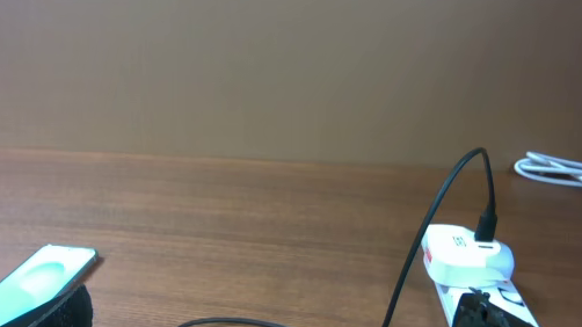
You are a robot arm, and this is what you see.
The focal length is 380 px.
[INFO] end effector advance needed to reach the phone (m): 0.221
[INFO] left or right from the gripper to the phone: left
